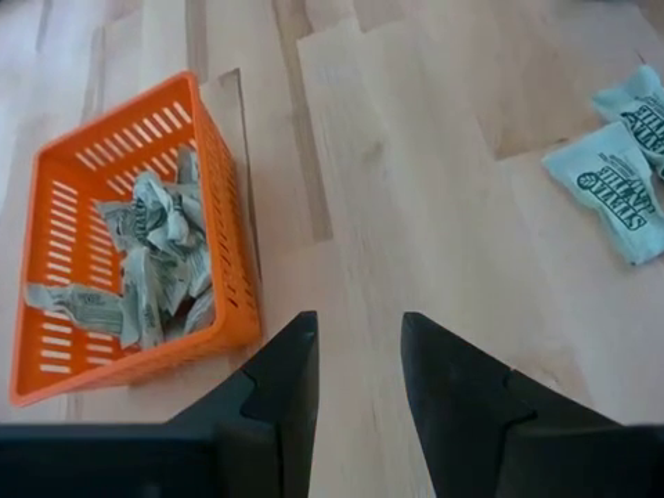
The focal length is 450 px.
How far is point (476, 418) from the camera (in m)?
0.066
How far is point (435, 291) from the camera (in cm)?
20.4
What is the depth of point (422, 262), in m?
0.211
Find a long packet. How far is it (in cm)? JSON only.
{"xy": [601, 166], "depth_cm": 19.3}
